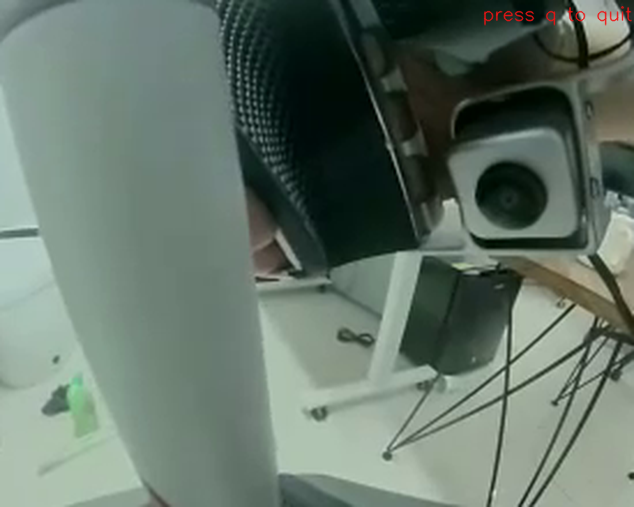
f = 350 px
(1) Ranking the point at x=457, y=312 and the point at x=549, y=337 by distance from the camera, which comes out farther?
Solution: The point at x=549, y=337
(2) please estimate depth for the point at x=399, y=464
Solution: Approx. 38.5 in
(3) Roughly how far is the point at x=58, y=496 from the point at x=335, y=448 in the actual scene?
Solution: Approx. 32.7 in
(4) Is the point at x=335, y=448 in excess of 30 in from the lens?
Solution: Yes
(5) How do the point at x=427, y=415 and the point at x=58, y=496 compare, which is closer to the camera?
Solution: The point at x=58, y=496
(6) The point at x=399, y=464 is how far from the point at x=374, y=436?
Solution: Approx. 5.0 in
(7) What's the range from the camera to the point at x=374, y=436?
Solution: Approx. 42.2 in
